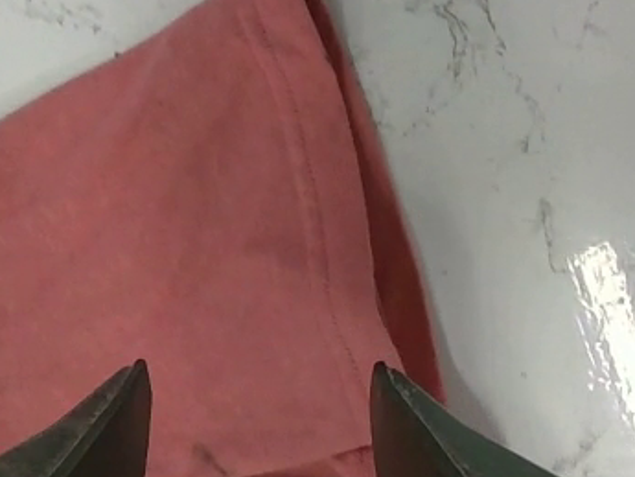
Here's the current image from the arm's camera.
how far ahead of the gripper tips is the pink cloth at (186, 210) along its axis
Around 89 millimetres.
Relative to the hand, does the pink cloth fall on the left or right?
Left.
